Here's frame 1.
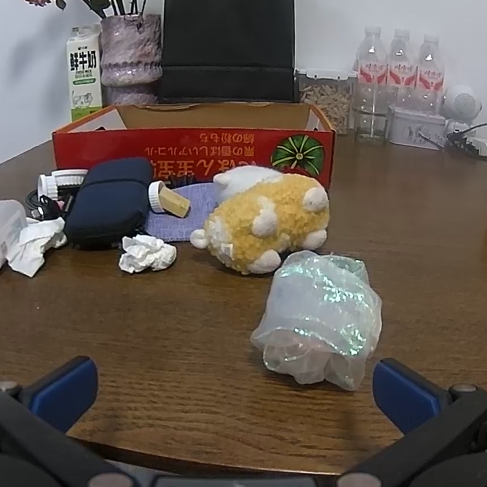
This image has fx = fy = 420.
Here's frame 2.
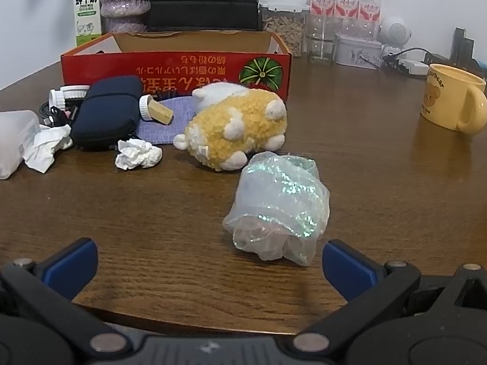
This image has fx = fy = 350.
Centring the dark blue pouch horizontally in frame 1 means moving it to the right.
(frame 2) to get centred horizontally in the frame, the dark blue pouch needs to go right.
